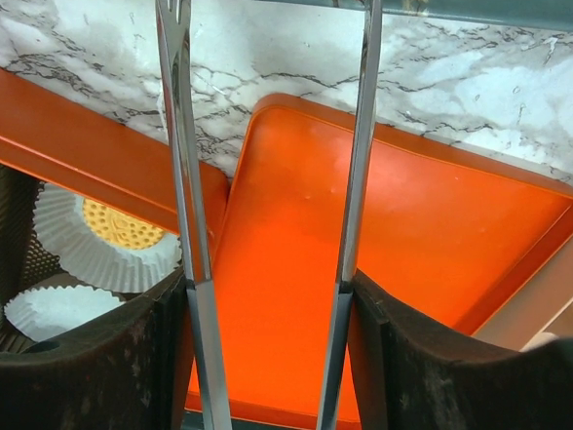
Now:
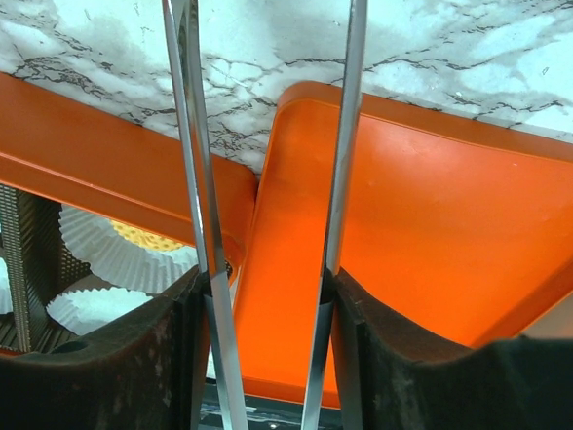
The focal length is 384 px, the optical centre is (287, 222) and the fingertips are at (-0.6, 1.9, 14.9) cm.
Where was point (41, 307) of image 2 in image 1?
out of view
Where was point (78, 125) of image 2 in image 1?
[65, 117]
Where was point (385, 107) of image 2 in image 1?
[347, 120]
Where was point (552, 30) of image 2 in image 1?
[480, 64]
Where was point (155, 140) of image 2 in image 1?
[137, 140]
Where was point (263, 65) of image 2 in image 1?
[241, 76]
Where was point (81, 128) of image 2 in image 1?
[68, 120]
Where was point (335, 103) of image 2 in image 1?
[305, 115]
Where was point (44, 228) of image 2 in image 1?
[15, 220]
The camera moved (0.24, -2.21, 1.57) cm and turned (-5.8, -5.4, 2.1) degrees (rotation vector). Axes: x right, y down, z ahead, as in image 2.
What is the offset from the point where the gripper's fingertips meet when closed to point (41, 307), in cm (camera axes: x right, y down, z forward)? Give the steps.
Match in image 1: out of view, so can't triangulate
Depth by eye ≈ 25.7 cm
Right of the camera ≈ -16.7 cm
Down from the camera ≈ 5.8 cm
From the fingertips = (right, down, depth) − fingertips = (-16.7, 5.8, 25.7) − (-0.6, 1.9, 14.9) = (-16.1, 3.9, 10.8) cm
Would closing now pinch that exact spot? no
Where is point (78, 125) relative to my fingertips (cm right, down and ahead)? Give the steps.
Match in image 1: (65, 117)
Lens distortion: small
Corrected for the turn = (65, 117) rotated by (5.8, 5.4, -2.1) degrees = (101, 88)
Parallax in y = 88 − 125 = -37 px
Pixels from centre = 88 − 222 = -134 px
Depth = (focal length × move down − pixels from centre × move ahead) ÷ parallax = (384 × (-2.21) − (-134) × 1.57) ÷ (-37) = (-848.64 − (-210.38)) ÷ (-37) = -638.26 ÷ (-37) = 17.3 cm
Right of the camera ≈ -9.6 cm
Down from the camera ≈ -4.4 cm
From the fingertips = (right, down, depth) − fingertips = (-9.6, -4.4, 17.3) − (-0.6, 1.9, 14.9) = (-9.0, -6.3, 2.4) cm
Would closing now pinch that exact spot? no
